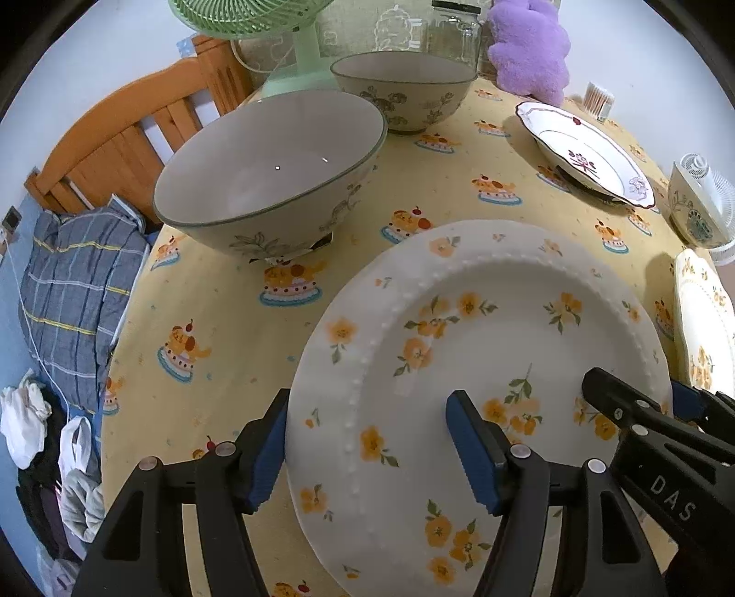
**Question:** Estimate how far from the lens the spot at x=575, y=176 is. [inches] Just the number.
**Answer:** 6.8

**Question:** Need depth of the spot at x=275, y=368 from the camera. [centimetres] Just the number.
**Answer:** 13.9

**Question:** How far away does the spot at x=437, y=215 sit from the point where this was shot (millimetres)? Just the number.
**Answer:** 175

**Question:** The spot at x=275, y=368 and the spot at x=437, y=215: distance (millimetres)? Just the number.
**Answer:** 138

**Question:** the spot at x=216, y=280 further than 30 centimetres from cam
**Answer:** nope

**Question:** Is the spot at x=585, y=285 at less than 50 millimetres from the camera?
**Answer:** nope

